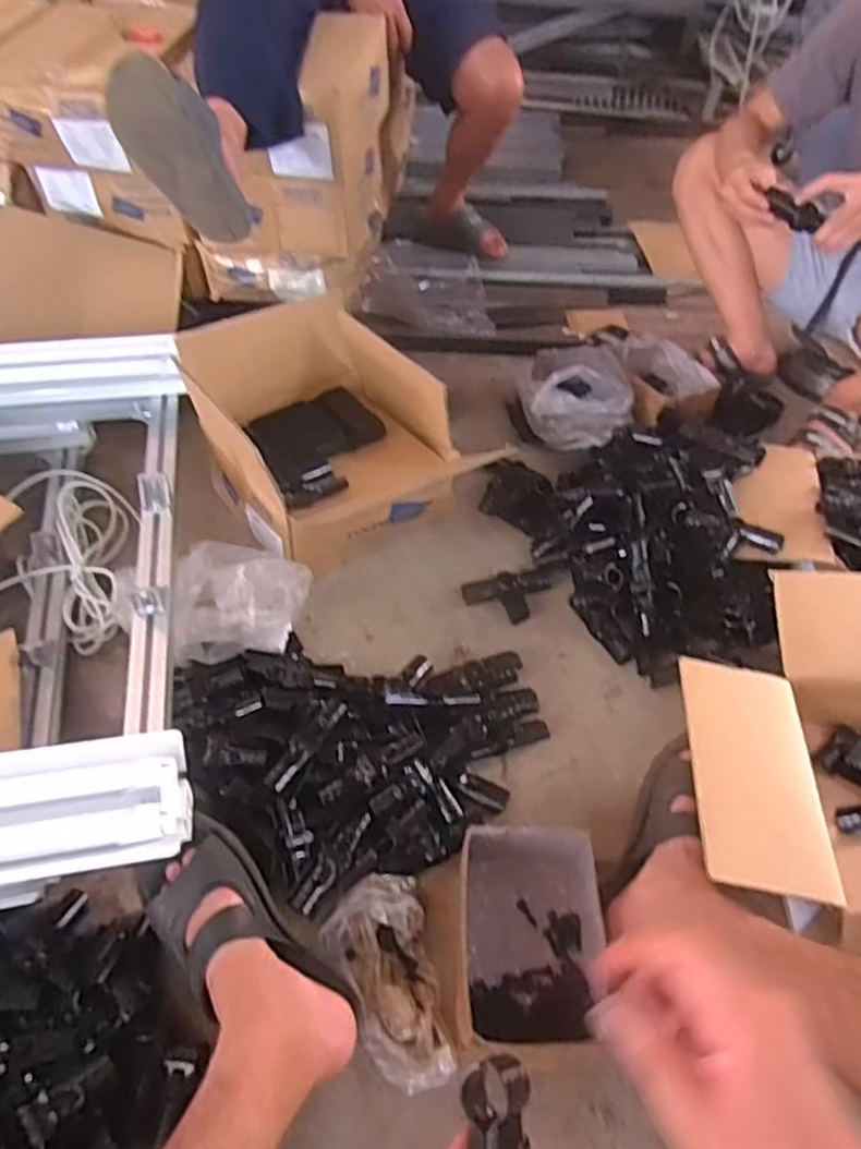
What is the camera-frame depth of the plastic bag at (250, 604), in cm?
104.2
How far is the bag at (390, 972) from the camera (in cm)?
74.9
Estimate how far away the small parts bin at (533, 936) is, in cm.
76.0
